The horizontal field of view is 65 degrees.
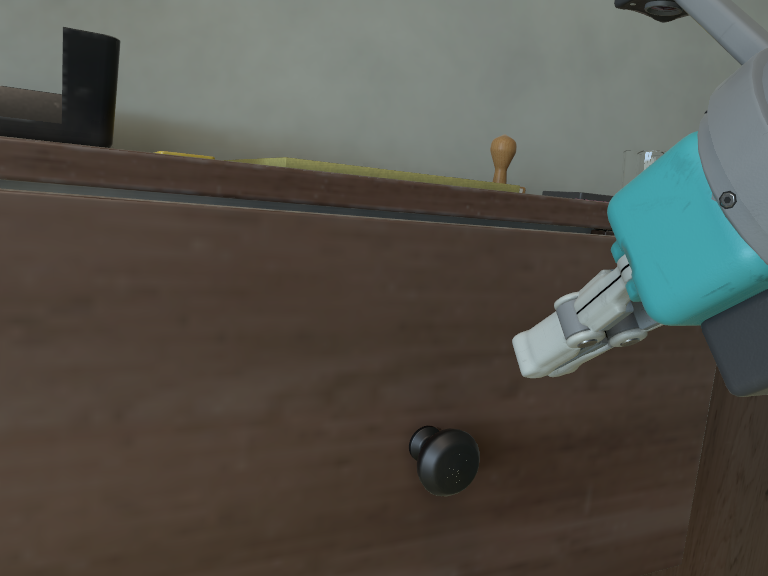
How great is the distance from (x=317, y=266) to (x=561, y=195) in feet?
1.794

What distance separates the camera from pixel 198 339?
25.8cm

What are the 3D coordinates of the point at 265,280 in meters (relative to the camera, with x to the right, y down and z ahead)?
(-0.053, -0.003, 0.267)

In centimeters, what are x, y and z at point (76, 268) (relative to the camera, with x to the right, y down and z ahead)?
(-11.9, -0.8, 23.3)

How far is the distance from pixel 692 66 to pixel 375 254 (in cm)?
106.4

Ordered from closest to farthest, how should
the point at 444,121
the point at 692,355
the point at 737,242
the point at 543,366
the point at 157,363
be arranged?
the point at 737,242, the point at 543,366, the point at 157,363, the point at 692,355, the point at 444,121

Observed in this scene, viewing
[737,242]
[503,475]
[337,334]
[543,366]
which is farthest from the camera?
[503,475]

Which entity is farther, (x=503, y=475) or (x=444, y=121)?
(x=444, y=121)

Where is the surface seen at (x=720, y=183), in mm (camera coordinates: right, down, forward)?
(77, -24, 137)

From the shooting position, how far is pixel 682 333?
0.394 meters

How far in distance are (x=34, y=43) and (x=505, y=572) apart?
70.4cm

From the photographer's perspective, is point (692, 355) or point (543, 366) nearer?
point (543, 366)

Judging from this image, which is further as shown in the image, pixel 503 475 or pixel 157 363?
pixel 503 475

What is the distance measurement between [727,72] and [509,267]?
1.081 metres

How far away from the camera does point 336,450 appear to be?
0.297m

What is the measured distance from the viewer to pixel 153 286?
24.7cm

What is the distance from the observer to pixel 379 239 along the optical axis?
0.287m

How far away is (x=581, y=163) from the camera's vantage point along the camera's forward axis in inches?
40.38

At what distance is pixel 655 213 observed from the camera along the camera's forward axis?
0.513 feet

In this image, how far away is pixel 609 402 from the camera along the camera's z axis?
37.5cm

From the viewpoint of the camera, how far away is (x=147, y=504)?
0.261 m

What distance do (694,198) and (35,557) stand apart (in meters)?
0.272

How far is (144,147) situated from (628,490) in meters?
0.637
